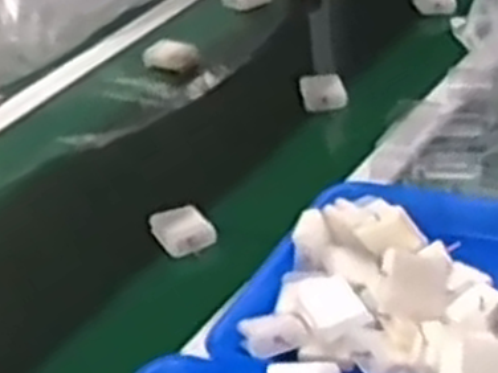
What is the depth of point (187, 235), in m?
0.90
